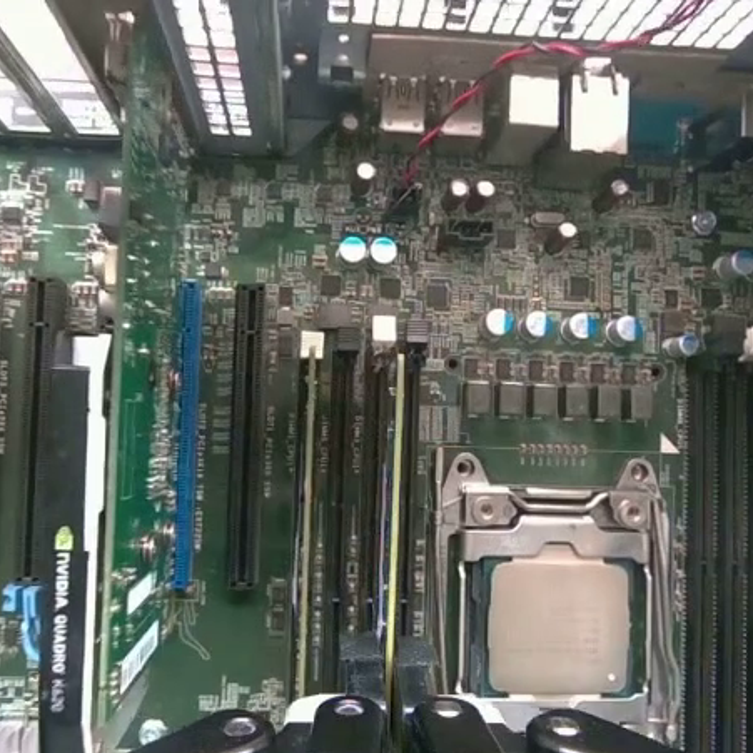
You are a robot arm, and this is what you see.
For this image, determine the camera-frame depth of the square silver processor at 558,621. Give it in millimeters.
The depth is 199 millimeters.
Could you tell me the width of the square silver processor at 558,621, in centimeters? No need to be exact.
4 centimeters or so.
